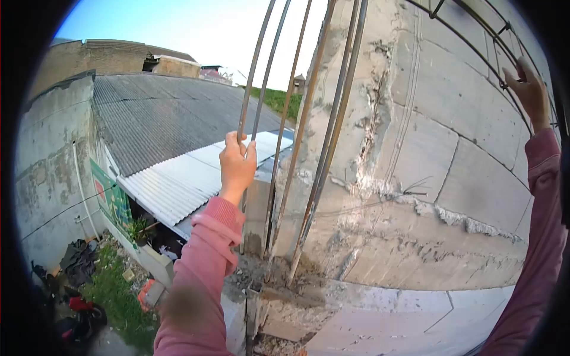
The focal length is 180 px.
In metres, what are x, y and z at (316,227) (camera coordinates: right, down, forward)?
(0.058, 0.117, 0.460)

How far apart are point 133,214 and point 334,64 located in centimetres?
360.4

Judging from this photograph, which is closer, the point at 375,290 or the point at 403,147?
the point at 403,147

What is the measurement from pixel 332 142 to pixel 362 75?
0.19 meters

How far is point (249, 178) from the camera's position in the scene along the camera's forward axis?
1.118 feet

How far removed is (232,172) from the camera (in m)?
0.31

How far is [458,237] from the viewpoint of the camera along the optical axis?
38.1 centimetres

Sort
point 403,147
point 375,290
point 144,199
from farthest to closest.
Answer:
1. point 144,199
2. point 375,290
3. point 403,147

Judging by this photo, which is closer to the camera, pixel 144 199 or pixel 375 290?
pixel 375 290

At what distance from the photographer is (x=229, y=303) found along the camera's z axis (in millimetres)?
363

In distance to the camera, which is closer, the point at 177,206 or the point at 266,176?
the point at 266,176

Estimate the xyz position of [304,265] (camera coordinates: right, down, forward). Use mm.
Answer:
(32, 261, 527)

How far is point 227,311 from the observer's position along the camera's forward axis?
0.34m

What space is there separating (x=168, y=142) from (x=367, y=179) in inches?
155.34

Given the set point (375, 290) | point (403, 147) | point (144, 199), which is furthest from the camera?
point (144, 199)

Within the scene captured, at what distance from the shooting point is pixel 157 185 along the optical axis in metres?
2.08

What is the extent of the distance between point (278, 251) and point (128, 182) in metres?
2.65

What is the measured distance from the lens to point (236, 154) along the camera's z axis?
1.055 ft

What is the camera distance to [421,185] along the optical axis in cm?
37.0

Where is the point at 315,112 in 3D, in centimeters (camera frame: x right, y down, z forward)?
(4.7, -15.1, 37.4)

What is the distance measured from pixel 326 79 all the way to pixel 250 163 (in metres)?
0.24

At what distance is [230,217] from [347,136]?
0.28 metres

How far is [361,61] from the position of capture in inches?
12.11
